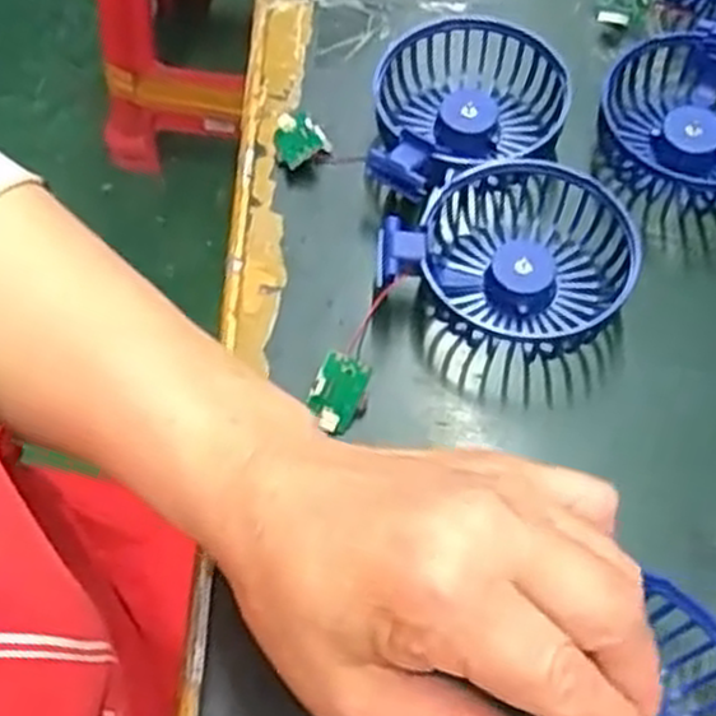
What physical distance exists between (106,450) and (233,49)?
1302 millimetres

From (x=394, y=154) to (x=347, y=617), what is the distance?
9.11 inches

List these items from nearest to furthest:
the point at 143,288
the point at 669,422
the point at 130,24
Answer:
the point at 143,288, the point at 669,422, the point at 130,24

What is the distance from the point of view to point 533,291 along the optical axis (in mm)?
407

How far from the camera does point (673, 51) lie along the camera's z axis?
469 millimetres

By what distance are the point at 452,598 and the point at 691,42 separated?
1.082 feet

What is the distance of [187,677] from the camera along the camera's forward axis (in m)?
0.350

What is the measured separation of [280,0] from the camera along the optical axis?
511 mm

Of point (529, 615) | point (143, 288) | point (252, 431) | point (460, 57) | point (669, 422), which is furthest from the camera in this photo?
point (460, 57)

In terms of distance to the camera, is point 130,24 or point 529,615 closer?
point 529,615

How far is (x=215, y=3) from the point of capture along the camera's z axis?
1.462m

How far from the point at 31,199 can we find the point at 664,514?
265mm

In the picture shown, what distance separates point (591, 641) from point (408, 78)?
1.001ft

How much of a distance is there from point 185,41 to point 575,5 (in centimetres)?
111.9

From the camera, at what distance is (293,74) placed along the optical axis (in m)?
0.489

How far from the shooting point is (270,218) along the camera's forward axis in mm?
448

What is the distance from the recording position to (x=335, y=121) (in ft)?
1.529

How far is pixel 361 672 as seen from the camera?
0.262 metres

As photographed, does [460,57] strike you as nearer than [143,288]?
No

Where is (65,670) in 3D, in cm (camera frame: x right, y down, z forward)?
(-9.2, 9.8, 30.2)

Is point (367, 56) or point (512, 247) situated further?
point (367, 56)

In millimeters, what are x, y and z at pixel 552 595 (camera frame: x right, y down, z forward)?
(51, 63, 256)

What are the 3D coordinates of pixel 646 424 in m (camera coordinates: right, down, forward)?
(0.118, 0.027, 0.396)
